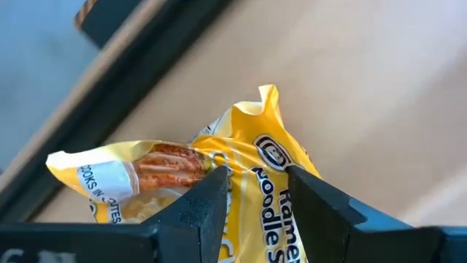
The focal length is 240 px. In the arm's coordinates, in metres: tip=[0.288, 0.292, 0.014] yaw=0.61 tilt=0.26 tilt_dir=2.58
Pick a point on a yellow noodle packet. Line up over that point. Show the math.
Yellow noodle packet: pixel (244, 174)
Going straight down, the gripper lands at: (257, 175)
Gap right in the image ≈ -0.005 m
Gap up in the image ≈ 0.003 m
Image right, in the arm's axes = (cos(yaw), sin(yaw)) = (cos(0.61), sin(0.61)) = (0.820, 0.573)
Image up, in the arm's axes = (-sin(yaw), cos(yaw)) = (-0.573, 0.820)
Move = gap right × image right + gap up × image up = -0.005 × (0.820, 0.573) + 0.003 × (-0.573, 0.820) = (-0.006, 0.000) m
New position = tip + move = (0.288, 0.292) + (-0.006, 0.000) = (0.282, 0.292) m
Length of the move = √((-0.006)² + 0.000²) = 0.006 m
Lined up to begin with (within 0.02 m)? 0.006 < 0.02, so yes
